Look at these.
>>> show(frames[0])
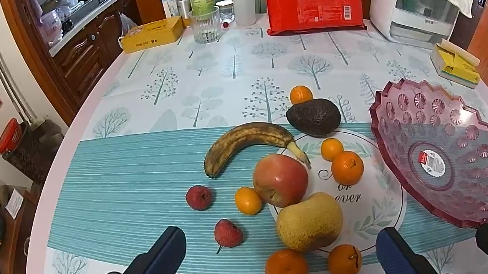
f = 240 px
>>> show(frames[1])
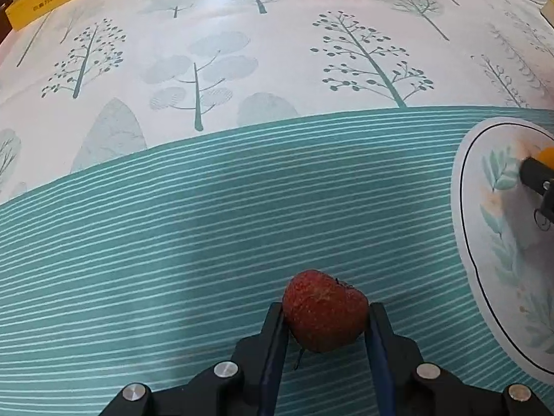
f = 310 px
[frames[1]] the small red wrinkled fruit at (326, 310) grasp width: 1.2 in.
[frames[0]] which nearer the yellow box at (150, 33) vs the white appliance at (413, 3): The white appliance.
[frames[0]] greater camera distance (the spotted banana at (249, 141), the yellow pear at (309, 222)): The spotted banana.
